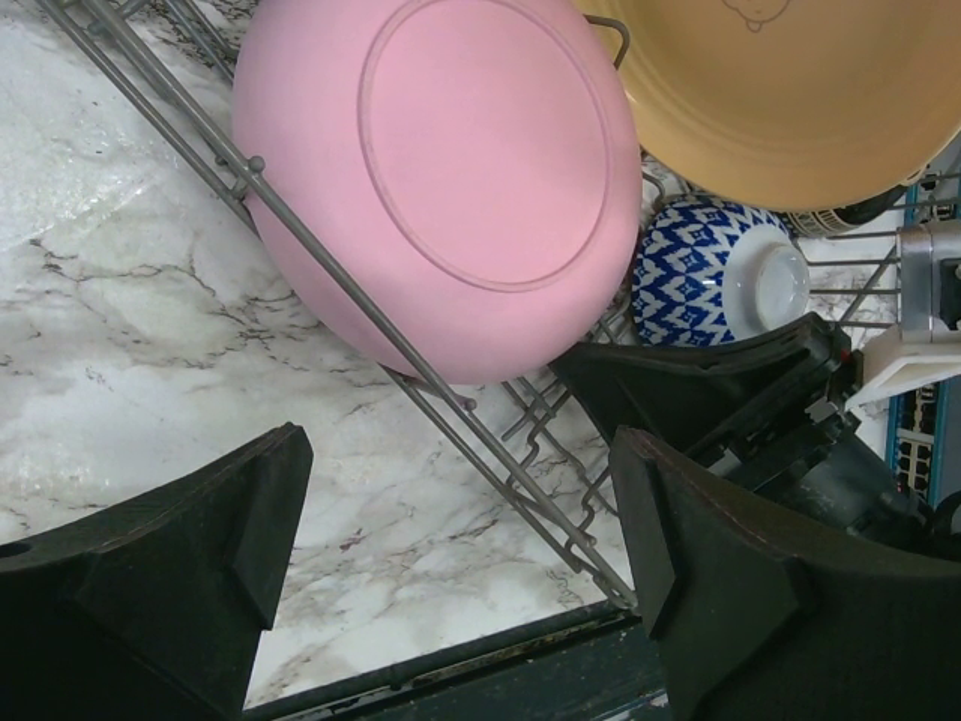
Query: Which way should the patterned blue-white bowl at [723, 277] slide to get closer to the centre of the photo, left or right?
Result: left
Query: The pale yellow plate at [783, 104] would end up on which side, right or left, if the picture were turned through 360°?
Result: right
